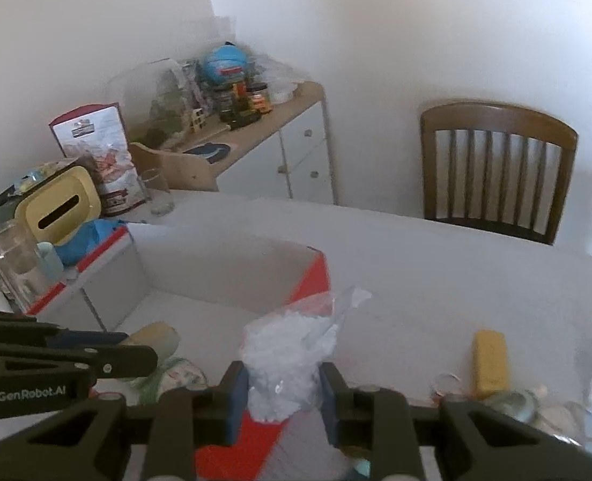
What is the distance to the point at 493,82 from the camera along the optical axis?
3.140 feet

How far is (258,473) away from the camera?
0.981 feet

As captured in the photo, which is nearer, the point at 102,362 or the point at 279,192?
the point at 102,362

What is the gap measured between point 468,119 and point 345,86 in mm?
392

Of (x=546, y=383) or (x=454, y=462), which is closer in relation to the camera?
(x=454, y=462)

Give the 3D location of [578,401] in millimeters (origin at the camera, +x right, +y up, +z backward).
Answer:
(276, -147, -292)

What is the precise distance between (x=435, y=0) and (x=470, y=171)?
501 mm

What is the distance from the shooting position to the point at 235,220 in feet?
2.162

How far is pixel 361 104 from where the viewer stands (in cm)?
117.6

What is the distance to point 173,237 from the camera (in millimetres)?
468

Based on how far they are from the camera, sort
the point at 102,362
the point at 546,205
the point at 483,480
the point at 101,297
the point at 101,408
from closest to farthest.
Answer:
the point at 483,480 < the point at 101,408 < the point at 102,362 < the point at 101,297 < the point at 546,205

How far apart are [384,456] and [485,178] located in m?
1.150

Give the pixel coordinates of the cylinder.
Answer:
[154, 336]

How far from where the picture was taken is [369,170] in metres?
1.289

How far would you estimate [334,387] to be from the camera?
107 millimetres

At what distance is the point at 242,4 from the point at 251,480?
4.241 ft

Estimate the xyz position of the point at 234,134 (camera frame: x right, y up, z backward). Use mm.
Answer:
(-151, 267, -971)

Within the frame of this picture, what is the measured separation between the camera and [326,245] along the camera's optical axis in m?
0.561

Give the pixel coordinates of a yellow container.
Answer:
(58, 213)
